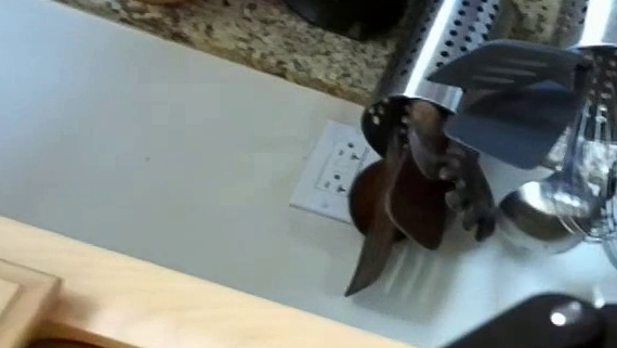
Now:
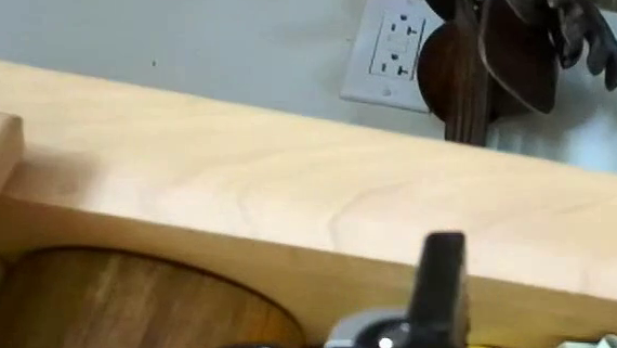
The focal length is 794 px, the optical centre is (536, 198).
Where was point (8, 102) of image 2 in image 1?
[55, 260]
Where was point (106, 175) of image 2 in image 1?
[102, 310]
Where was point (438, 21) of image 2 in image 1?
[376, 155]
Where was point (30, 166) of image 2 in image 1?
[61, 301]
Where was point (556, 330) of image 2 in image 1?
out of view
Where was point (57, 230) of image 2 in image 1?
[66, 334]
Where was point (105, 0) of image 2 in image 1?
[119, 102]
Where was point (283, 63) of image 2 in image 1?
[249, 170]
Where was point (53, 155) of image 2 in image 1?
[74, 296]
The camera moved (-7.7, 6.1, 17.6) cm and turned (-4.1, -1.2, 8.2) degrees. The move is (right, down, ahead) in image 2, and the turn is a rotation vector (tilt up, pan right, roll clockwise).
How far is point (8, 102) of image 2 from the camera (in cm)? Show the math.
Match in image 1: (55, 260)
Lens distortion: small
Corrected for the turn = (55, 260) rotated by (4.1, 1.2, -8.2) degrees = (90, 268)
Disparity in y = 268 − 102 = 166 px
Pixels from centre = 268 − 198 = 70 px
Depth = (focal length × move down − pixels from centre × move ahead) ÷ disparity = (794 × 6.1 − 70 × 17.6) ÷ 166 = (4843.4 − 1232) ÷ 166 = 3611.4 ÷ 166 = 21.8 cm
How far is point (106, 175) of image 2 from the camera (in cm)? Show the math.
Match in image 1: (102, 310)
Lens distortion: small
Corrected for the turn = (102, 310) rotated by (4.1, 1.2, -8.2) degrees = (143, 310)
Disparity in y = 310 − 175 = 135 px
Pixels from centre = 310 − 198 = 112 px
Depth = (focal length × move down − pixels from centre × move ahead) ÷ disparity = (794 × 6.1 − 112 × 17.6) ÷ 135 = (4843.4 − 1971.2) ÷ 135 = 2872.2 ÷ 135 = 21.3 cm
